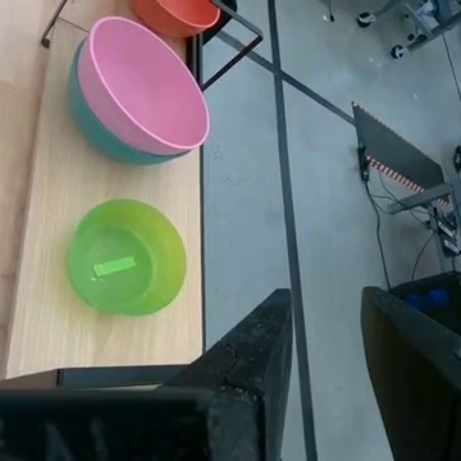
[request] Would the gripper, opening to 0.08 metres, be too small for the green bowl at <124, 255>?
[A] Yes [B] No
[reply] [A] Yes
[request] Give the horizontal direction the teal bowl at <105, 141> has to move in to be centred in the image.
[A] left [B] right
[reply] [B] right
[request] Judging by the image, which way, down or up, should the teal bowl at <105, 141> go to reach the green bowl at <124, 255>?
[A] up [B] down
[reply] [B] down
[request] With the pink bowl at <138, 85> as the reference, is the green bowl at <124, 255> down or up on screen?
[A] down [B] up
[reply] [A] down
[request] left or right: which way must the green bowl at <124, 255> shift to be centred horizontally in the frame?
[A] right [B] left
[reply] [A] right
